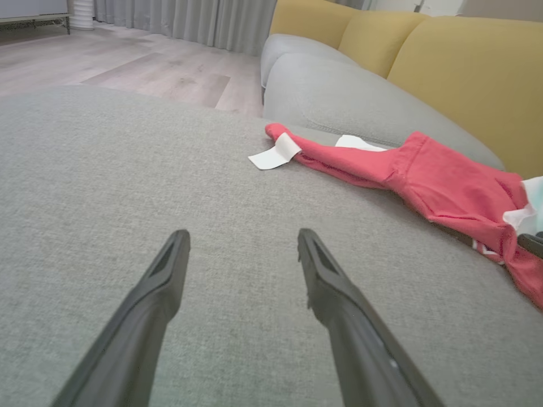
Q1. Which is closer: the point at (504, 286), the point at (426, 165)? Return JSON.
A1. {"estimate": "point at (504, 286)"}

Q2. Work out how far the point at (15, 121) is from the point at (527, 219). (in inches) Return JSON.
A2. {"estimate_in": 19.0}

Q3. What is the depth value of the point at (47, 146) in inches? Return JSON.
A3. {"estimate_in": 8.9}

